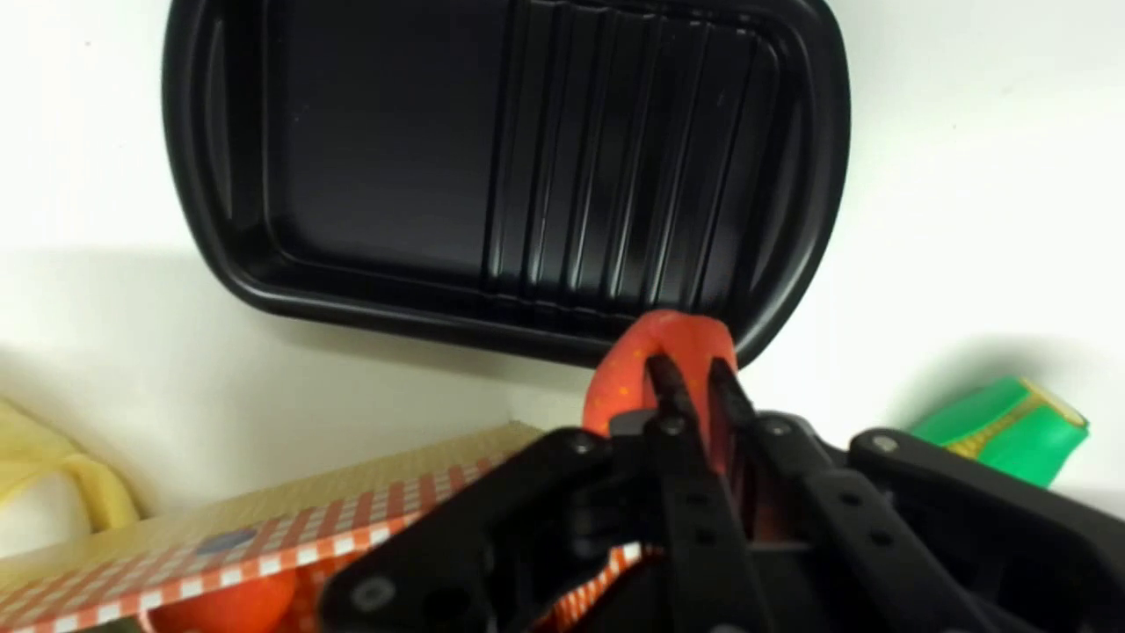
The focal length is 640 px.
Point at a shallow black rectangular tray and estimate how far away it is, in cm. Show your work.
Pixel: (489, 174)
Edges: (177, 182), (842, 182)
Size in pixels = 842 - 177 = 665 px
Actual size ~ 25.3 cm
Distance from the camera = focal length * actual size / size in pixels = 640 * 25.3 / 665 = 24.3 cm
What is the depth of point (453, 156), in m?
0.270
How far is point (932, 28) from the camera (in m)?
0.234
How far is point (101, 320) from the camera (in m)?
0.314
